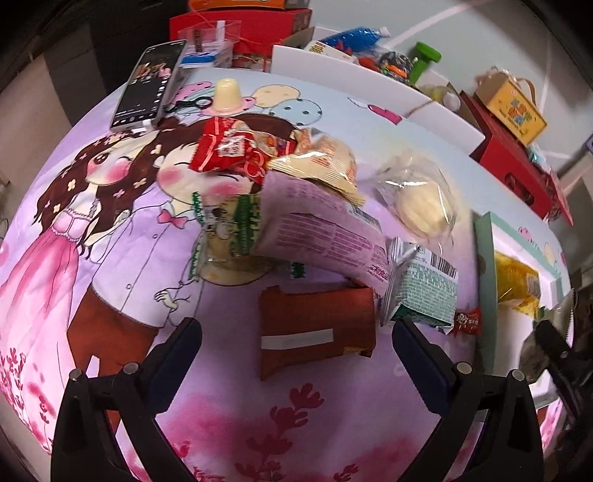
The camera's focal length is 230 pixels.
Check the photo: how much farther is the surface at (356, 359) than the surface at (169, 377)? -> 75 millimeters
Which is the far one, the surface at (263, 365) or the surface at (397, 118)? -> the surface at (397, 118)
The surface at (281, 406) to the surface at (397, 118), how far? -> 370 millimeters
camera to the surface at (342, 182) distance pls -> 141 millimeters
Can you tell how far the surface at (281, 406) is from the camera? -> 125 millimeters
